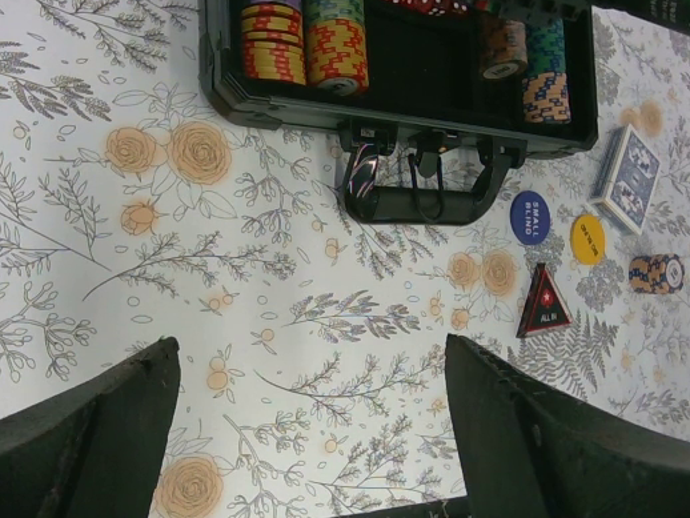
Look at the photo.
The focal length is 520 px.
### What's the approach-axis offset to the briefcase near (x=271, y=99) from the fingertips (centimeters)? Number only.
18.1

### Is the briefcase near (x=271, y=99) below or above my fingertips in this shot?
above

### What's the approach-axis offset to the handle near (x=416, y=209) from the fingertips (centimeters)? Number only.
19.7

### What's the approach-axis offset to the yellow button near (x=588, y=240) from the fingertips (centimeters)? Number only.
26.8

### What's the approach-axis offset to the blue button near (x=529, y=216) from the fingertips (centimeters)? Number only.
25.6

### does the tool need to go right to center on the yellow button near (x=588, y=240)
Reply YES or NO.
YES

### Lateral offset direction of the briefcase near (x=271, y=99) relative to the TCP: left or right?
left

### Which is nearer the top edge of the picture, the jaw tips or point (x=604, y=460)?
the jaw tips

